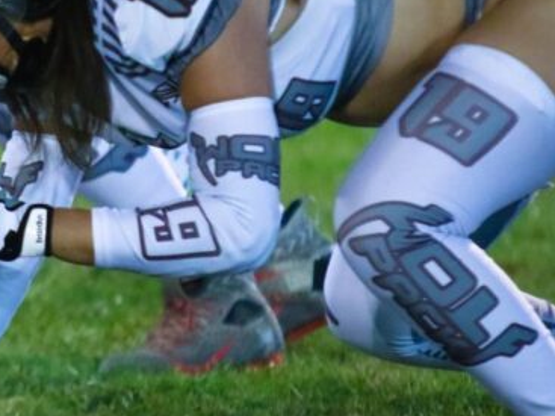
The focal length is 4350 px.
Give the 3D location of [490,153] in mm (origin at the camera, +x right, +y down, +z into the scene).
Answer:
(409, -105, 8383)

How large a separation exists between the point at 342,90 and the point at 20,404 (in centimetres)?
246

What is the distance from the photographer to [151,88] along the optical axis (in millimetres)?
8503

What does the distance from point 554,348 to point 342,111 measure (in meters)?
1.02

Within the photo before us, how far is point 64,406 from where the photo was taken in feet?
36.3

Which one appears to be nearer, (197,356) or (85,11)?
(85,11)

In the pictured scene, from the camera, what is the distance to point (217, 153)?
8166 millimetres

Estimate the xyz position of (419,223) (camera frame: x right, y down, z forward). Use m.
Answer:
(0.27, 0.03, 8.27)

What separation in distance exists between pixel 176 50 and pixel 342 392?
10.2 feet

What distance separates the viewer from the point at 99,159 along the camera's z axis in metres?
10.5

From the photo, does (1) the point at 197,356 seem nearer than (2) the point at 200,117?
No

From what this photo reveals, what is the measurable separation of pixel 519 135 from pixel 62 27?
0.90 m

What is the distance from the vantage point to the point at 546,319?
903 centimetres

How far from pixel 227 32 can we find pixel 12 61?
21.8 inches

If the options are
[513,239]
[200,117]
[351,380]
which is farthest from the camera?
[513,239]

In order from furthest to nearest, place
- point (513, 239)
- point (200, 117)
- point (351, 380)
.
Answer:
point (513, 239) → point (351, 380) → point (200, 117)

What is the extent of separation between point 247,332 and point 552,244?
257 centimetres

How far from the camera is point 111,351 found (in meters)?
12.2

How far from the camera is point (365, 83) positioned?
896cm

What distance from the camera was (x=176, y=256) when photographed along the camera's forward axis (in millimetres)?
8235

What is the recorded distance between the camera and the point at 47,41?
8454 millimetres

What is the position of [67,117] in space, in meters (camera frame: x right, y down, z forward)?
(-0.41, -0.18, 8.56)

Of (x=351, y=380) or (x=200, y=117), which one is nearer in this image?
(x=200, y=117)
